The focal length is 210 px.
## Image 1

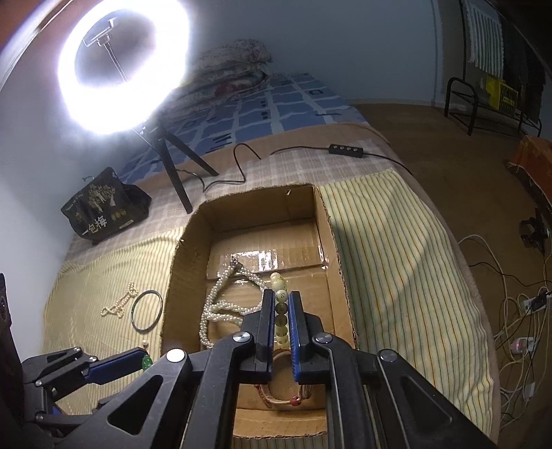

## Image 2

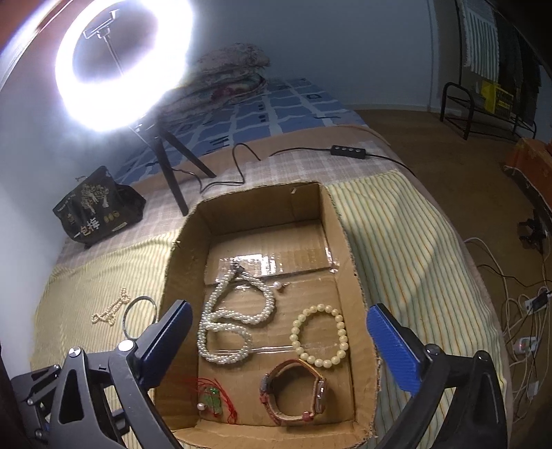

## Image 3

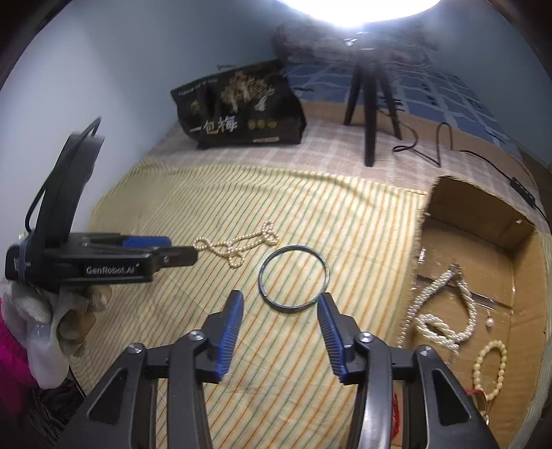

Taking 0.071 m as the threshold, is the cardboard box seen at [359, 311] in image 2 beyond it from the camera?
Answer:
yes
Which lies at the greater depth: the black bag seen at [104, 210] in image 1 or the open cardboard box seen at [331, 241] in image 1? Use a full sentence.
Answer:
For the black bag seen at [104, 210] in image 1 versus the open cardboard box seen at [331, 241] in image 1, the deeper object is the black bag.
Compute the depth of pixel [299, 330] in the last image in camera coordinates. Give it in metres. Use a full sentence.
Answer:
From where the picture was taken, pixel [299, 330] in the last image is about 0.181 m away.
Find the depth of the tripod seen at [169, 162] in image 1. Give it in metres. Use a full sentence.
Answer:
The z-distance from the camera to the tripod seen at [169, 162] in image 1 is 0.346 m.
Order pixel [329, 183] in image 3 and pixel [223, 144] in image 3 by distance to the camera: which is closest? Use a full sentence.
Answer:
Of pixel [223, 144] in image 3 and pixel [329, 183] in image 3, the one nearer the lens is pixel [329, 183] in image 3.
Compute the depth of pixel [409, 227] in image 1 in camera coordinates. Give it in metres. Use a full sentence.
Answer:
Relative to the camera, pixel [409, 227] in image 1 sits at a depth of 0.252 m.
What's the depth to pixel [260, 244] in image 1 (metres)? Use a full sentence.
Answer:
Pixel [260, 244] in image 1 appears at a camera distance of 0.290 m.
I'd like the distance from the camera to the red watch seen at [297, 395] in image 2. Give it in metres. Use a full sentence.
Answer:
From the look of it, the red watch seen at [297, 395] in image 2 is 0.156 m from the camera.
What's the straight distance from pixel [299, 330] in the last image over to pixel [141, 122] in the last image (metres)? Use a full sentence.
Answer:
In the real scene, pixel [299, 330] in the last image and pixel [141, 122] in the last image are separated by 0.615 m, point to point.
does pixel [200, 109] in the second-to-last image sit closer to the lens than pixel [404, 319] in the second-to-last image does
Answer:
no
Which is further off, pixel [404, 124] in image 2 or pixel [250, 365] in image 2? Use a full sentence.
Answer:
As for pixel [404, 124] in image 2 and pixel [250, 365] in image 2, the farther away is pixel [404, 124] in image 2.
